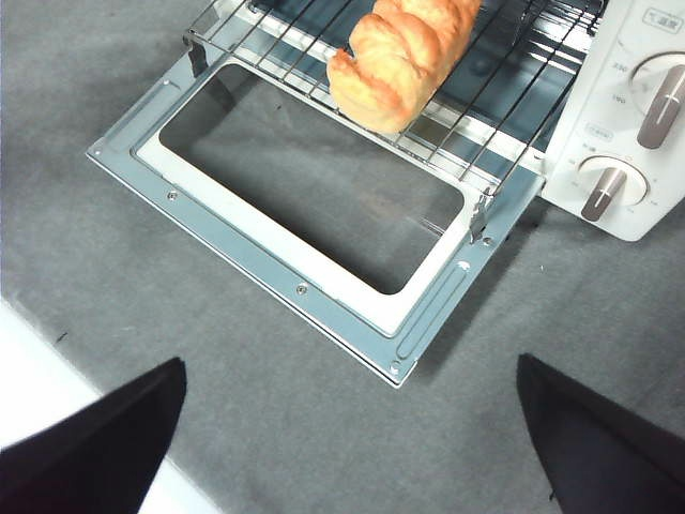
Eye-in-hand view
- is the bread at pixel (401, 54) nearer to camera compared to the spot at (121, 335)
Answer yes or no.
- Yes.
- Find the distance between the spot at (151, 129) and the camera. A rough figure will do. Answer in a sentence.
- The image puts the spot at (151, 129) at a depth of 38 cm.
- Tell me the distance from the viewpoint to the door at pixel (268, 268). A rough figure will do. Answer in a sentence.
- The door at pixel (268, 268) appears at a camera distance of 32 cm.
- Depth of the spot at (112, 429) from the viewer? A rough figure will do. Answer in a sentence.
- The estimated depth of the spot at (112, 429) from the camera is 9 cm.
- From the camera's point of view, is the spot at (641, 141) or the spot at (69, 160) farther away? Answer in a sentence.
- Measured from the camera, the farther of the spot at (69, 160) and the spot at (641, 141) is the spot at (69, 160).
- From where the camera sits, does the spot at (544, 95) lie nearer than the spot at (438, 306)? Answer yes or no.
- No.
